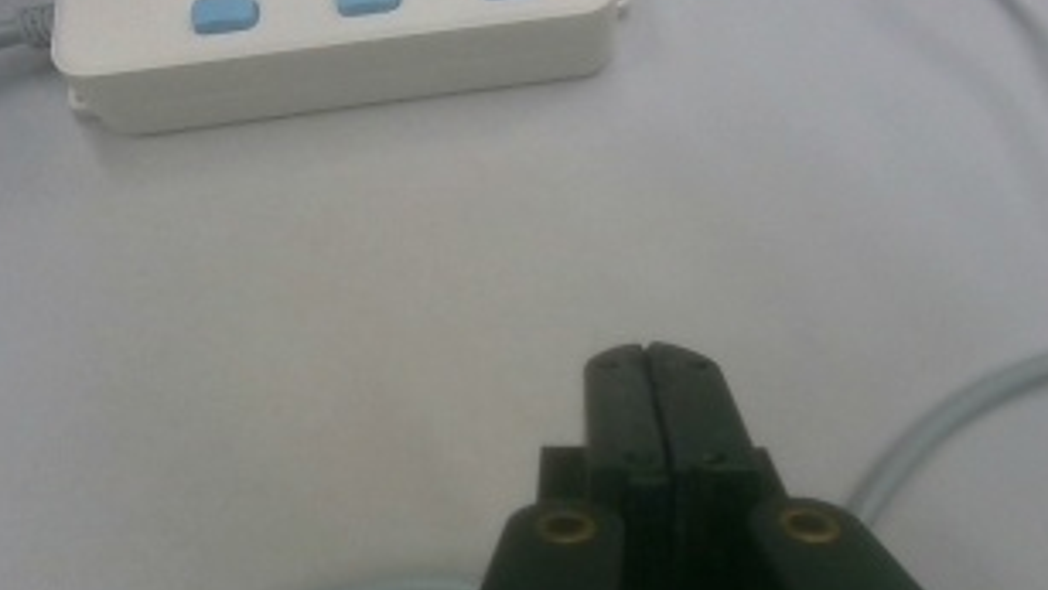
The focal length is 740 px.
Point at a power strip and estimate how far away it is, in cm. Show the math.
Position in the image: (209, 35)
Edges: (56, 39), (609, 39)
Span in the image = 609 - 56 = 553 px
True span ≈ 16.1 cm
Distance = focal length · true span / span in the image = 740 · 16.1 / 553 = 21.5 cm
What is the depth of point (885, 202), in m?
0.230
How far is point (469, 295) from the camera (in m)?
0.217
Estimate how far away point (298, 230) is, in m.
0.224
